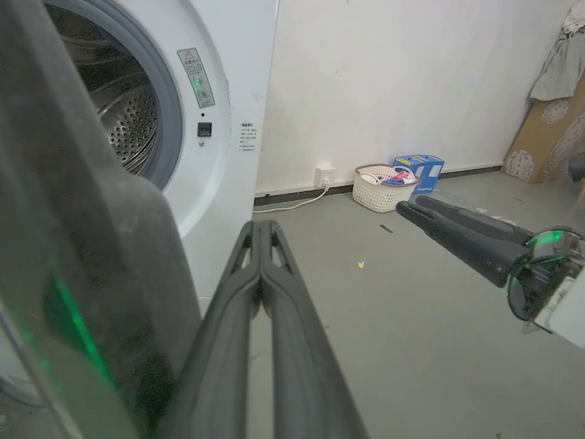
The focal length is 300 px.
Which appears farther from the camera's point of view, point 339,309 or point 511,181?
point 511,181

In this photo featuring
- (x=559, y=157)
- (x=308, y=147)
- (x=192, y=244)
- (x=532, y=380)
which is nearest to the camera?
(x=192, y=244)

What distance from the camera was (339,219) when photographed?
4.237 ft

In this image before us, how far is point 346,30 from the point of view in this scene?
41.80 inches

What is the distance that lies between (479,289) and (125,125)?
1133 mm

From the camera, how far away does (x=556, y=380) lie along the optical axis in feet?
2.487

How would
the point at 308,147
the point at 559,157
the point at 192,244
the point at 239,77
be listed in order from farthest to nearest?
the point at 559,157
the point at 308,147
the point at 192,244
the point at 239,77

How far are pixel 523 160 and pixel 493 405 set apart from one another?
1.870m

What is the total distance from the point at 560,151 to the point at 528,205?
1.745ft

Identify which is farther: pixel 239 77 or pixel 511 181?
pixel 511 181

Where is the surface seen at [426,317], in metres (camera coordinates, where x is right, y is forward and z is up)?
(0.380, 0.885, -0.283)

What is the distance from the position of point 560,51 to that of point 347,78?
4.785ft

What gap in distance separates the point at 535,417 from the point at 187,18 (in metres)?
1.007

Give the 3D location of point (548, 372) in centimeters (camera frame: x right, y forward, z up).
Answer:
(64.7, 77.7, -38.9)

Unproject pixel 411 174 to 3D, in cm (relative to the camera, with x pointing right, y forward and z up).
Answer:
(57.6, 150.2, 21.8)

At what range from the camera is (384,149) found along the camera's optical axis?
151.1 centimetres

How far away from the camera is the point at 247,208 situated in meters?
0.540

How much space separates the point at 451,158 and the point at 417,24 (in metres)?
0.890

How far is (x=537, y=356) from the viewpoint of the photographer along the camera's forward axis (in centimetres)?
81.7

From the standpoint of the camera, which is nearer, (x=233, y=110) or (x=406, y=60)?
(x=233, y=110)

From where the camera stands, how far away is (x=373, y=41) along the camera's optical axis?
3.740 feet

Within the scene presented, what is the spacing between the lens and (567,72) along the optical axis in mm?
1680

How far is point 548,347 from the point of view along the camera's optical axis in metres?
0.855
